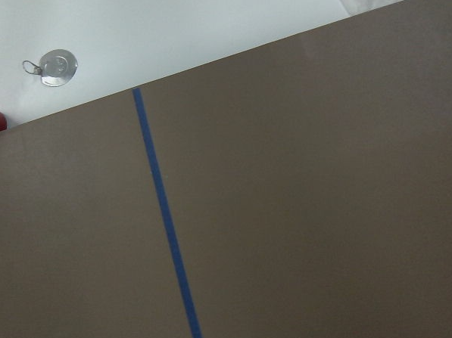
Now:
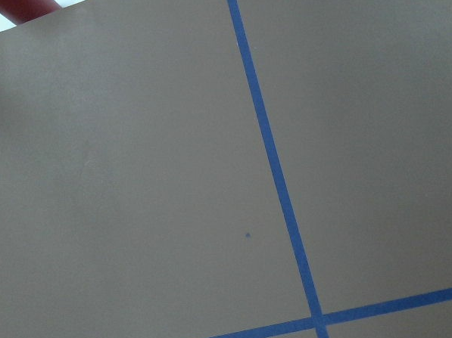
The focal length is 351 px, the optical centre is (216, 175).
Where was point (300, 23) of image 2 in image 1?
[231, 137]
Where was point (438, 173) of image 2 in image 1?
[356, 277]
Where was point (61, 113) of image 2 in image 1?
[15, 219]
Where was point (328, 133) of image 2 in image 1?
[258, 239]
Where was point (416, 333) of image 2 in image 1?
out of view
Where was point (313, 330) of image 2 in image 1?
out of view
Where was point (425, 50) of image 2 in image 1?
[339, 162]
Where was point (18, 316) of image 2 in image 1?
out of view
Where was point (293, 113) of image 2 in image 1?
[226, 220]
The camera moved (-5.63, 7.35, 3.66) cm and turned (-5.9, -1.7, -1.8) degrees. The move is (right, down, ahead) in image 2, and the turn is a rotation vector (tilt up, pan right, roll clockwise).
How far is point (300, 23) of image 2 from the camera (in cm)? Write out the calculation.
Match in image 1: (231, 137)
Lens distortion: small
Without the rotation = (231, 137) rotated by (5.9, 1.7, 1.8) degrees = (244, 100)
Shift in y = 100 - 23 = 77 px
Pixels from centre = 100 - 175 = -75 px
Depth = (focal length * move down - pixels from centre * move ahead) / shift = (351 * 7.35 - (-75) * 3.66) / 77 = (2579.85 - (-274.5)) / 77 = 2854.35 / 77 = 37.1 cm
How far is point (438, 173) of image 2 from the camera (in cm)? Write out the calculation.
Match in image 1: (356, 277)
Lens distortion: small
Without the rotation = (356, 277) rotated by (5.9, 1.7, 1.8) degrees = (362, 244)
Shift in x = 362 - 438 = -76 px
Pixels from centre = 362 - 216 = 146 px
Depth = (focal length * move right - pixels from centre * move ahead) / shift = (351 * (-5.63) - 146 * 3.66) / (-76) = (-1976.13 - 534.36) / (-76) = -2510.49 / (-76) = 33.0 cm
